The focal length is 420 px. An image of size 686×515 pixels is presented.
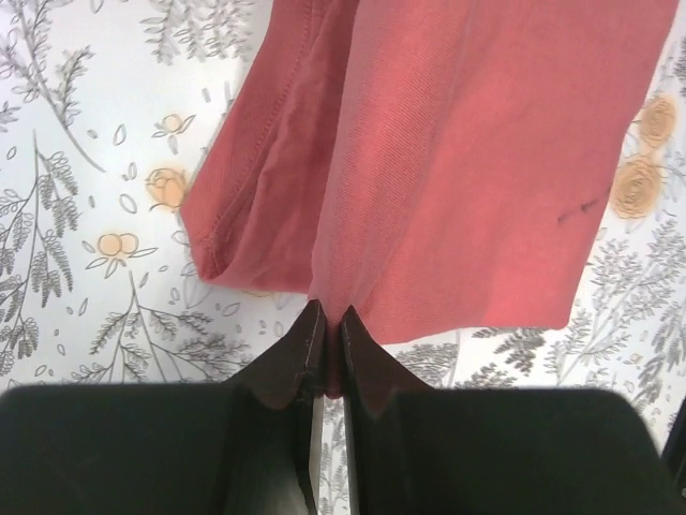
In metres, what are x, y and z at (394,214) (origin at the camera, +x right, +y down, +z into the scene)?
(0.021, -0.016, 0.143)

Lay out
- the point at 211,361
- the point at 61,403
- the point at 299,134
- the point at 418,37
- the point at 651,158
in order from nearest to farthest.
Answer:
the point at 61,403 → the point at 418,37 → the point at 299,134 → the point at 211,361 → the point at 651,158

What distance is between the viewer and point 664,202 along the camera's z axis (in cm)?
27.3

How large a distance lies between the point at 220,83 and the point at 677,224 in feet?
0.992

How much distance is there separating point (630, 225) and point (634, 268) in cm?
3.0

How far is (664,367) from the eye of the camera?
1.002ft

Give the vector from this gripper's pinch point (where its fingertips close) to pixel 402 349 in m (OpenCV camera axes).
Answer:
(0.041, 0.034, 0.099)

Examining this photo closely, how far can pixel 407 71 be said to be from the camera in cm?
13.7

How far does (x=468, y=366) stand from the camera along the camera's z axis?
263mm

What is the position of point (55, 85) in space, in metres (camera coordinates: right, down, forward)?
(-0.120, -0.076, 0.178)

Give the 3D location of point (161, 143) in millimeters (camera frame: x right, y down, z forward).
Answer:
(-80, -55, 193)

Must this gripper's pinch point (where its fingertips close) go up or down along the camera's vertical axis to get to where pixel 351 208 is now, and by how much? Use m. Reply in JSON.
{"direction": "up", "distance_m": 0.035}

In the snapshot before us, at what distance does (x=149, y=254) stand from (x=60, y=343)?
61 millimetres

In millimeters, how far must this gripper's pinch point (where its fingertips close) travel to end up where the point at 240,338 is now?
91

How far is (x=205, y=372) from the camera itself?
0.728 ft

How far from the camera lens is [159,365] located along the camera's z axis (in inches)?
8.47

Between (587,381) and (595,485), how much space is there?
12.30 inches

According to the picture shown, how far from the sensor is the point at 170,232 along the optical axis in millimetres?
203

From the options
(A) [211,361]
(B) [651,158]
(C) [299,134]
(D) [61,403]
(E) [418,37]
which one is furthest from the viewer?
(B) [651,158]

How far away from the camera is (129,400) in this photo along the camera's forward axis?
3.3 cm

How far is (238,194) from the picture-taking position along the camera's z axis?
0.179m

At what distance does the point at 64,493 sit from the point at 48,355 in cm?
21.2

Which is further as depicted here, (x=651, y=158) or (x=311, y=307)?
(x=651, y=158)

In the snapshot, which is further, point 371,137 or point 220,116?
point 220,116

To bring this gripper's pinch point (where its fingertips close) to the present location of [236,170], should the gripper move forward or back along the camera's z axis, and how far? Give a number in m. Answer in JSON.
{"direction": "forward", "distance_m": 0.030}

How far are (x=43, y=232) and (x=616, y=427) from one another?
0.728 feet

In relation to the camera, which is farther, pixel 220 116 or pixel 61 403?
pixel 220 116
